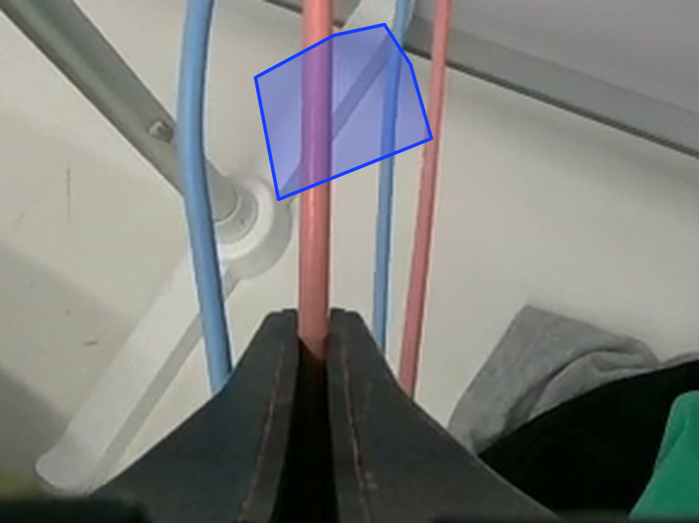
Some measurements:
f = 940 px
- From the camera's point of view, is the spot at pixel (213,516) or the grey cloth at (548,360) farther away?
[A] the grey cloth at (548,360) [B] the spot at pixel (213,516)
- A
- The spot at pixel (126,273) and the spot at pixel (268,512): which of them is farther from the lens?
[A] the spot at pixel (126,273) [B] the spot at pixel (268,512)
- A
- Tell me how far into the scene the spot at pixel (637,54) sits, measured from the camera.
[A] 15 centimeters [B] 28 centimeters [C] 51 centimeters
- C
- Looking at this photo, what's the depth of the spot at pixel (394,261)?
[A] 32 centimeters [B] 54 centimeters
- B
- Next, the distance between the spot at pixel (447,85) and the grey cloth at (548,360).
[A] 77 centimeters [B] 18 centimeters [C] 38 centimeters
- B
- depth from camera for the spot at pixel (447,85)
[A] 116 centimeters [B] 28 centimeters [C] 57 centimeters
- C
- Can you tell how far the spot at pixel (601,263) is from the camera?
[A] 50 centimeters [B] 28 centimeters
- A
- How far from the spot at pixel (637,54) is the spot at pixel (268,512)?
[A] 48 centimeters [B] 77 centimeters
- A
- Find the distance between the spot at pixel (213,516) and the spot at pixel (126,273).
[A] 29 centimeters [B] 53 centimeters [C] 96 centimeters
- B
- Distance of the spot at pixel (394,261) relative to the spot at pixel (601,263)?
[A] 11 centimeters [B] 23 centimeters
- A
